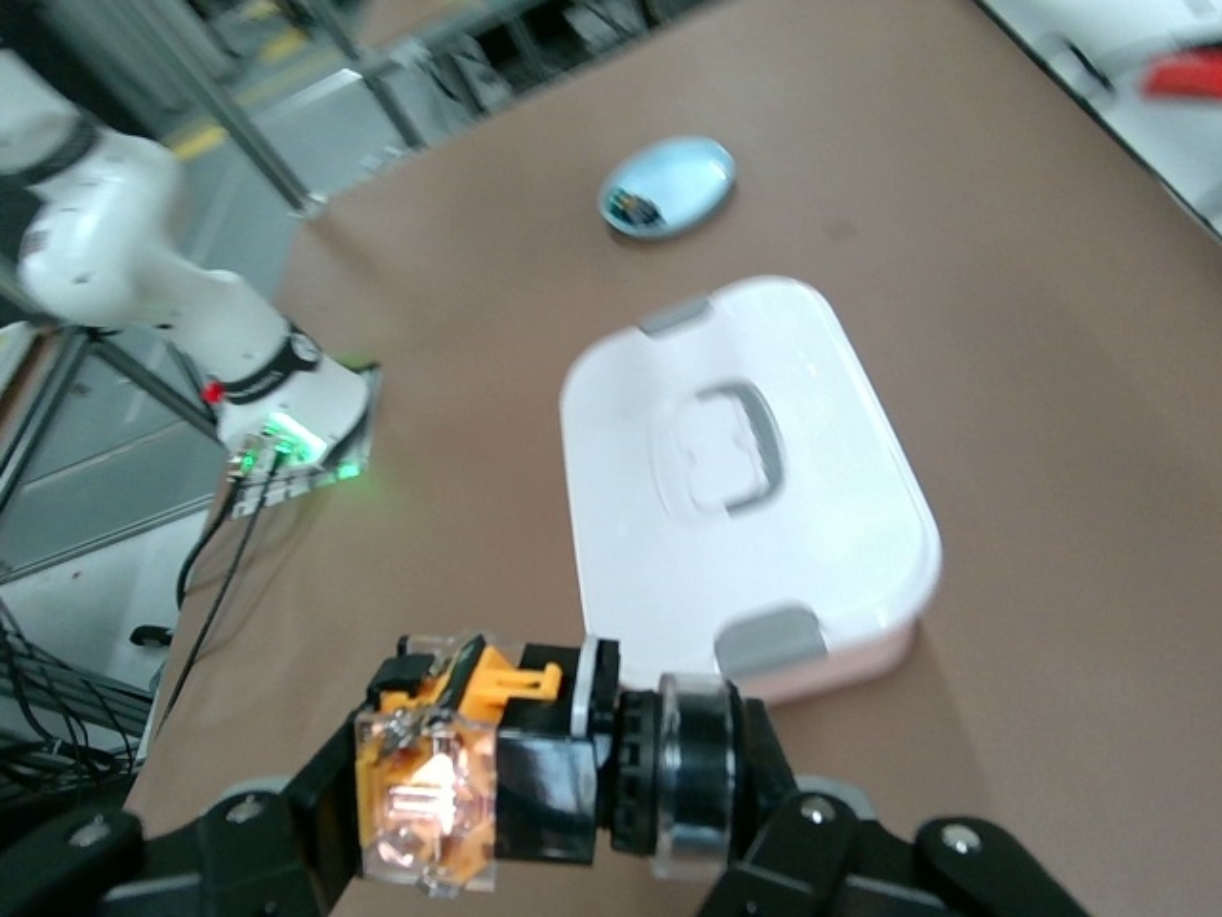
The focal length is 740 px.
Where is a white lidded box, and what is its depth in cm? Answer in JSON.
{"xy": [841, 411], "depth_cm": 52.9}
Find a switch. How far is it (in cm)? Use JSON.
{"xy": [501, 768], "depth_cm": 12.2}
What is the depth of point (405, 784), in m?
0.123
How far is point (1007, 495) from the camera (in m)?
0.610
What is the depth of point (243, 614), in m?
0.877
